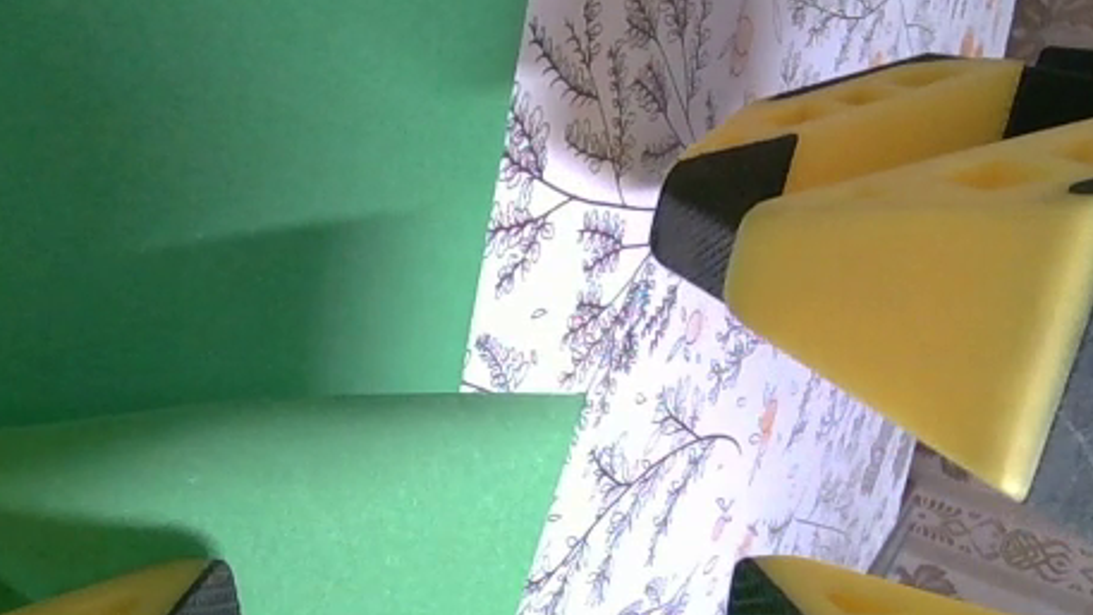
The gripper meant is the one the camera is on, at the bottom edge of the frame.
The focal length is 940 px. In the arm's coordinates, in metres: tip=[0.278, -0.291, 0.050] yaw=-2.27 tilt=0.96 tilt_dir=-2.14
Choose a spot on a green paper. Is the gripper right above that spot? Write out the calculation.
Green paper: pixel (113, 491)
Spot straight below the gripper: (317, 524)
Error right in the picture: about -0.021 m
Error up in the picture: about 0.015 m
Picture right, in the arm's axes = (cos(yaw), sin(yaw)) = (cos(-2.27), sin(-2.27)) = (-0.644, -0.765)
Picture up, in the arm's axes = (-sin(yaw), cos(yaw)) = (0.765, -0.644)
Move = error right * picture right + error up * picture up = -0.021 * (-0.644, -0.765) + 0.015 * (0.765, -0.644) = (0.025, 0.006) m
Goal = tip + move = (0.278, -0.291) + (0.025, 0.006) = (0.303, -0.285) m
Distance to move = sqrt(0.025^2 + 0.006^2) = 0.026 m
Lined up (within 0.02 m)? 0.026 >= 0.02, so no
